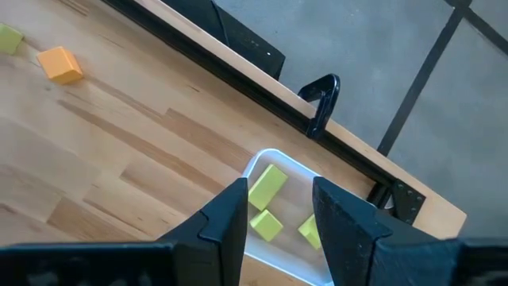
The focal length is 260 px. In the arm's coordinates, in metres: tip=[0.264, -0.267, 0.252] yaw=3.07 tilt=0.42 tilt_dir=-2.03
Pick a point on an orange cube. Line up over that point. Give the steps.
Orange cube: pixel (57, 59)
Spot straight below the gripper: (235, 161)
Offset right in the image ~ -0.210 m
Offset up in the image ~ 0.121 m
Image right, in the arm's axes = (cos(yaw), sin(yaw)) = (cos(3.07), sin(3.07)) = (-0.997, 0.072)
Image up, in the arm's axes = (-sin(yaw), cos(yaw)) = (-0.072, -0.997)
Move = offset right * image right + offset up * image up = -0.210 * (-0.997, 0.072) + 0.121 * (-0.072, -0.997) = (0.201, -0.136) m
Goal = tip + move = (0.264, -0.267) + (0.201, -0.136) = (0.465, -0.403) m
Distance to move = sqrt(0.201**2 + (-0.136)**2) = 0.243 m
Lined up already (within 0.02 m)? 0.243 >= 0.02, so no
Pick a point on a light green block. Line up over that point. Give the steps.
Light green block: pixel (267, 186)
Spot straight below the gripper: (235, 161)
Offset right in the image ~ 0.044 m
Offset up in the image ~ -0.033 m
Image right, in the arm's axes = (cos(yaw), sin(yaw)) = (cos(3.07), sin(3.07)) = (-0.997, 0.072)
Image up, in the arm's axes = (-sin(yaw), cos(yaw)) = (-0.072, -0.997)
Move = offset right * image right + offset up * image up = 0.044 * (-0.997, 0.072) + (-0.033) * (-0.072, -0.997) = (-0.041, 0.036) m
Goal = tip + move = (0.264, -0.267) + (-0.041, 0.036) = (0.223, -0.231) m
Distance to move = sqrt((-0.041)**2 + 0.036**2) = 0.055 m
Lined up already (within 0.02 m)? 0.055 >= 0.02, so no
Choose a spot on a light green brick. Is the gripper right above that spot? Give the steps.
Light green brick: pixel (307, 229)
Spot straight below the gripper: (235, 161)
Offset right in the image ~ 0.107 m
Offset up in the image ~ -0.100 m
Image right, in the arm's axes = (cos(yaw), sin(yaw)) = (cos(3.07), sin(3.07)) = (-0.997, 0.072)
Image up, in the arm's axes = (-sin(yaw), cos(yaw)) = (-0.072, -0.997)
Move = offset right * image right + offset up * image up = 0.107 * (-0.997, 0.072) + (-0.100) * (-0.072, -0.997) = (-0.099, 0.107) m
Goal = tip + move = (0.264, -0.267) + (-0.099, 0.107) = (0.165, -0.160) m
Distance to move = sqrt((-0.099)**2 + 0.107**2) = 0.146 m
Lined up (within 0.02 m)? 0.146 >= 0.02, so no
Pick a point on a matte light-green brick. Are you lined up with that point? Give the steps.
Matte light-green brick: pixel (11, 36)
Spot straight below the gripper: (235, 161)
Offset right in the image ~ -0.272 m
Offset up in the image ~ 0.153 m
Image right, in the arm's axes = (cos(yaw), sin(yaw)) = (cos(3.07), sin(3.07)) = (-0.997, 0.072)
Image up, in the arm's axes = (-sin(yaw), cos(yaw)) = (-0.072, -0.997)
Move = offset right * image right + offset up * image up = -0.272 * (-0.997, 0.072) + 0.153 * (-0.072, -0.997) = (0.260, -0.172) m
Goal = tip + move = (0.264, -0.267) + (0.260, -0.172) = (0.524, -0.439) m
Distance to move = sqrt(0.260**2 + (-0.172)**2) = 0.312 m
Lined up (within 0.02 m)? 0.312 >= 0.02, so no
